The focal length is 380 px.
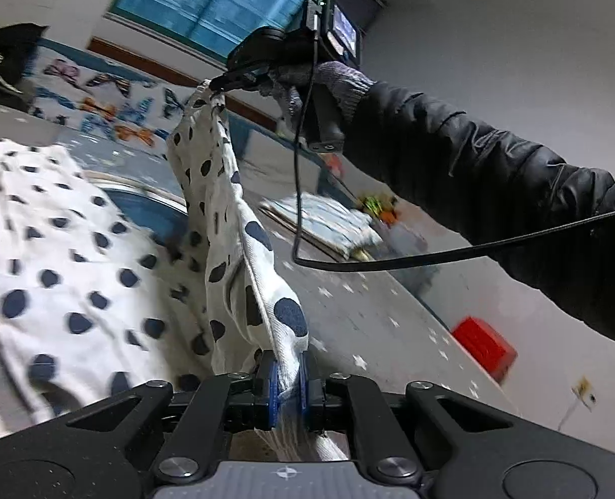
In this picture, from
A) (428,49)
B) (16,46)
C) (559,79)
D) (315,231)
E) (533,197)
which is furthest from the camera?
(428,49)

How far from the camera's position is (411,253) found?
2077 millimetres

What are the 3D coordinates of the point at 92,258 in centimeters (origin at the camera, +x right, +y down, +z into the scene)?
(-19.2, 0.7, 29.6)

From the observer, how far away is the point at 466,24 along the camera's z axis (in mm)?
2319

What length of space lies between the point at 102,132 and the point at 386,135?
5.919 feet

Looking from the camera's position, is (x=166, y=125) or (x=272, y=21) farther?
(x=272, y=21)

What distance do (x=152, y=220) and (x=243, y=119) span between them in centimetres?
203.3

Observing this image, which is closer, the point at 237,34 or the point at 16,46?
the point at 16,46

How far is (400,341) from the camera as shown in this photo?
0.56 meters

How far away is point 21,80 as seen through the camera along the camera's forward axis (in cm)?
118.4

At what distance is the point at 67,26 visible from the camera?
152.8cm

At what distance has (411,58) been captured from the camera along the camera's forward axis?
8.720 ft

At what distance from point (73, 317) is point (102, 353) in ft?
0.13

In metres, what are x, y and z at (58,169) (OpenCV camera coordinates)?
(-0.315, -0.106, 0.393)

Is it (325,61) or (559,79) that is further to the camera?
(559,79)

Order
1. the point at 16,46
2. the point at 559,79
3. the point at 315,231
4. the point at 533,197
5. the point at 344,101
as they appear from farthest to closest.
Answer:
the point at 559,79, the point at 16,46, the point at 315,231, the point at 344,101, the point at 533,197

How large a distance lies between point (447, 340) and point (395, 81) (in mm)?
2591

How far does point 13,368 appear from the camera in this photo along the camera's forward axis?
158 millimetres

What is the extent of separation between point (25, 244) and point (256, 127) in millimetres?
2268

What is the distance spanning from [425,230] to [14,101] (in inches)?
92.68

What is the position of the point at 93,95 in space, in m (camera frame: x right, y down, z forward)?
(-1.101, -0.825, 1.606)

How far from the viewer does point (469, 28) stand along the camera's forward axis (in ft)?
7.53

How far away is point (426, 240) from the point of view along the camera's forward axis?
7.479 feet
